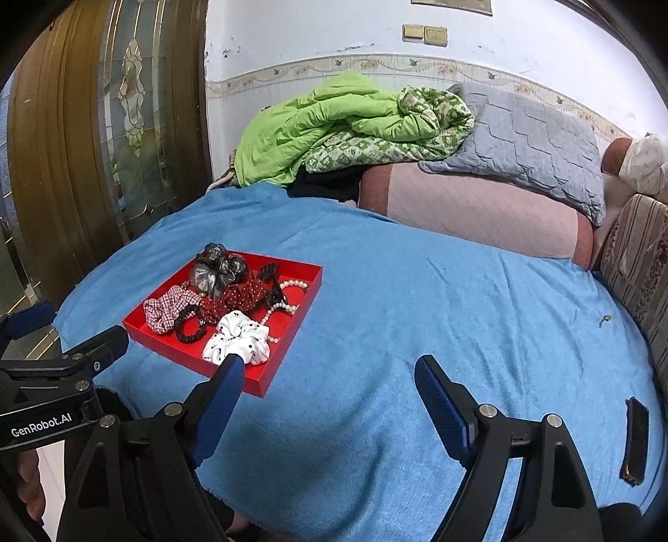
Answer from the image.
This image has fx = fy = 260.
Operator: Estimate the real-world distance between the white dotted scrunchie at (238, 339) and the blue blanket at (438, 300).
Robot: about 0.317 meters
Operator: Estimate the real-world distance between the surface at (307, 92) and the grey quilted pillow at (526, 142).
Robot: about 0.857 meters
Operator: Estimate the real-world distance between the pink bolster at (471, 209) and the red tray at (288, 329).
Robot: about 0.601 meters
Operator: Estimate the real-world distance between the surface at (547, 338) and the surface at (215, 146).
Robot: about 1.486 meters
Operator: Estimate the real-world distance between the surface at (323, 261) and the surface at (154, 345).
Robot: about 0.338 meters
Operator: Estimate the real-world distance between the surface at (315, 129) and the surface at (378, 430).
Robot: about 0.837 meters
